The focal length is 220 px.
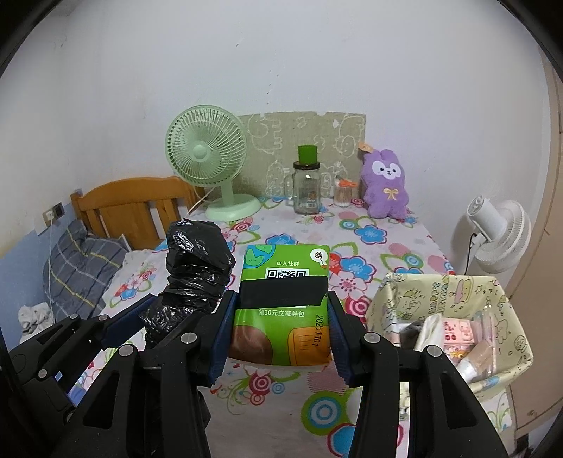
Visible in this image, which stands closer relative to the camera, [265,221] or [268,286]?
[268,286]

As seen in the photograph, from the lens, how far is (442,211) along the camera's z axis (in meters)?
0.65

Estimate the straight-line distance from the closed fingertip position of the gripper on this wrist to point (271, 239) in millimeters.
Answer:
373

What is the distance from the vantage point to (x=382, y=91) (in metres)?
0.49

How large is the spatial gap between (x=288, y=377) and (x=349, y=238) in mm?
341

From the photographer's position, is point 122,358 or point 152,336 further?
point 152,336

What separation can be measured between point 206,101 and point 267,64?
0.765 feet

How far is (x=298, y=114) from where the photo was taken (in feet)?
1.90

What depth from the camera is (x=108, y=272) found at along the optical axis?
2.294 ft

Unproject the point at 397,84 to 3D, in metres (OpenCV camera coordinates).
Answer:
(0.362, -0.483, 0.462)

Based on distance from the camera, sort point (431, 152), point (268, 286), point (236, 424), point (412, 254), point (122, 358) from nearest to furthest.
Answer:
point (122, 358) < point (268, 286) < point (236, 424) < point (412, 254) < point (431, 152)

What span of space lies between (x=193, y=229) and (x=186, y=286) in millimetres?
41

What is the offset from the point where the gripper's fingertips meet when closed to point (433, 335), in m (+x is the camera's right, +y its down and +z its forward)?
(0.144, 0.052, 0.023)

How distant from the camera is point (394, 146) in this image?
575 mm

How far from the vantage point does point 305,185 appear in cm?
55.1

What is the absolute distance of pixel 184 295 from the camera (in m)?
0.14

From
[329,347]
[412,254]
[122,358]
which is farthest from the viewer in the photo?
[412,254]

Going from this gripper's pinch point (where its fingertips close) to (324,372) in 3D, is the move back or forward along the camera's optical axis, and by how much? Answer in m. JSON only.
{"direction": "forward", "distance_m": 0.100}

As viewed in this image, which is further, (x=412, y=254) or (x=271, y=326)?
(x=412, y=254)

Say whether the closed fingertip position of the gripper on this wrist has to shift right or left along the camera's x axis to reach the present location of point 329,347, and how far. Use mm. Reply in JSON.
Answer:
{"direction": "right", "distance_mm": 22}

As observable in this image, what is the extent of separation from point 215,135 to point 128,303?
0.40 meters

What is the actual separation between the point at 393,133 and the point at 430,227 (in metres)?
0.39

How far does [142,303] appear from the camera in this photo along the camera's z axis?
0.12m

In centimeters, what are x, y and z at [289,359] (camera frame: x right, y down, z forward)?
(0.4, 5.3, 8.8)

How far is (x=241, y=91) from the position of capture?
1.818ft

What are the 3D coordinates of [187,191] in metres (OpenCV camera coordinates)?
(-0.332, -0.182, 0.718)

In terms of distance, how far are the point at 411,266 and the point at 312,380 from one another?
11.78 inches
